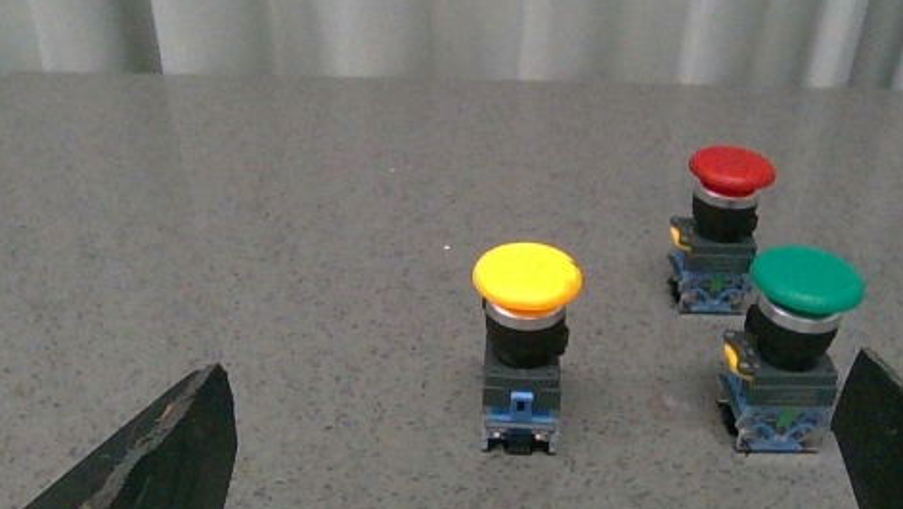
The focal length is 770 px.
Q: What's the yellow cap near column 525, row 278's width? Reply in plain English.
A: I'd say 38mm.
